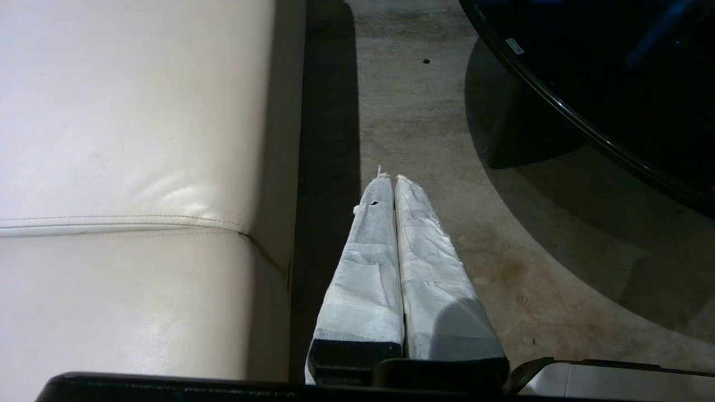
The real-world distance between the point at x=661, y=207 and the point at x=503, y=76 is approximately 477 mm.
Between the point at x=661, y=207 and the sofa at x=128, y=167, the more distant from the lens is the point at x=661, y=207.
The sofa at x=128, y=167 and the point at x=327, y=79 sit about 705 mm from each other.
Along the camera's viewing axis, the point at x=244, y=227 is 345 mm out.
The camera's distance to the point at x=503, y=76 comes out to 947 mm.
